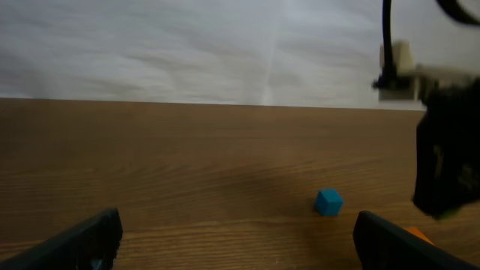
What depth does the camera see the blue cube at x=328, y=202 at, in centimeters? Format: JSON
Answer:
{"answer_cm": 34.2}
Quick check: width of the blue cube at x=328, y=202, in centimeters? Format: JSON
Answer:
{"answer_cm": 3.8}
